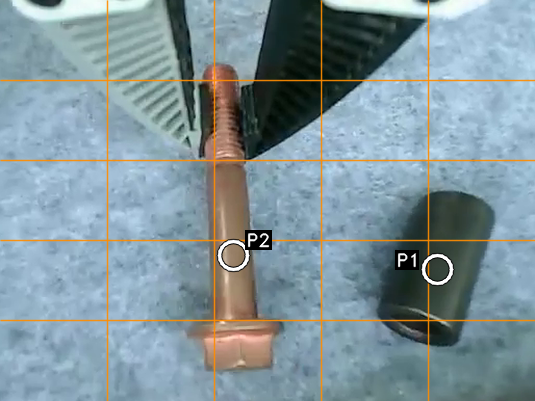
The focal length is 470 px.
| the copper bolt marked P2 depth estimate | 10.3 cm |
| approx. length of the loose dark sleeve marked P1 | 3.7 cm |
